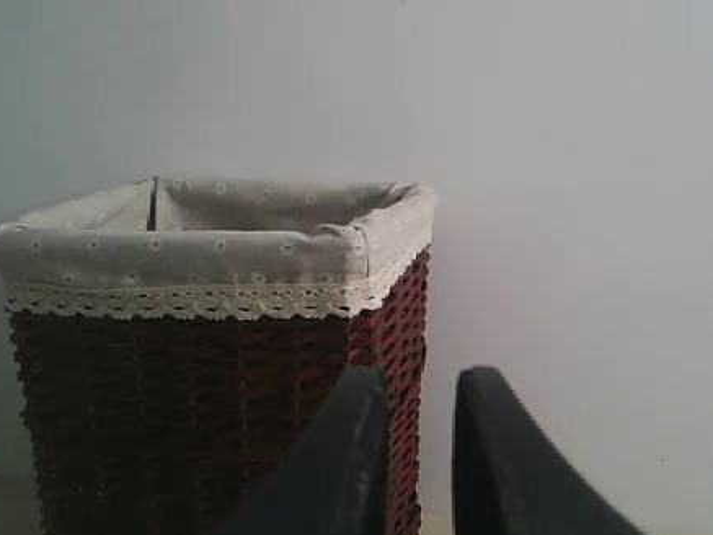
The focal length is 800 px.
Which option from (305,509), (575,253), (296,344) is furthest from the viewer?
(575,253)

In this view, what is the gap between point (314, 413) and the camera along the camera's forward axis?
1.927 ft

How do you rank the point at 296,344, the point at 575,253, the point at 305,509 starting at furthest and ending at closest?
the point at 575,253 > the point at 296,344 > the point at 305,509

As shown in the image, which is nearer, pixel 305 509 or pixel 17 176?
pixel 305 509

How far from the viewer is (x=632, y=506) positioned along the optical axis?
804mm

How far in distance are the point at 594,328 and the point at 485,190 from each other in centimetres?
16.9

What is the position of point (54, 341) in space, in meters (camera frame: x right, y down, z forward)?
(-0.219, 0.053, 0.617)

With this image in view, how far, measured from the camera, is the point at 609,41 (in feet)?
2.199

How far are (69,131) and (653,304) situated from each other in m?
0.585

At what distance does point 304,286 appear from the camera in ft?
1.826

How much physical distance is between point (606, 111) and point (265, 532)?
673 millimetres

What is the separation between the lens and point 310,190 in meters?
0.765

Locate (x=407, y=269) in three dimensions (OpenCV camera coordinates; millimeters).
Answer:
(41, 2, 649)

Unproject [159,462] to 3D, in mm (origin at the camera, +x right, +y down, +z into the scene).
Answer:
(-144, 142, 625)

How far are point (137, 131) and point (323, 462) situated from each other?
0.750 metres

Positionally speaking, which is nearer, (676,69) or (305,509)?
(305,509)

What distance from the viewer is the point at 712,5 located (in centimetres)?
64.2

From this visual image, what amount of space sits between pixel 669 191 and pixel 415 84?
0.248 meters

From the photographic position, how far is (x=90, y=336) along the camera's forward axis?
60.8 cm

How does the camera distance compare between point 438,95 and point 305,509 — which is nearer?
point 305,509

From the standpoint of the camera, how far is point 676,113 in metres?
0.676

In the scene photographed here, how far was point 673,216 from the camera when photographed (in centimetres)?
70.5

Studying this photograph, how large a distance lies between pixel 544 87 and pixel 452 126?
8.9 cm
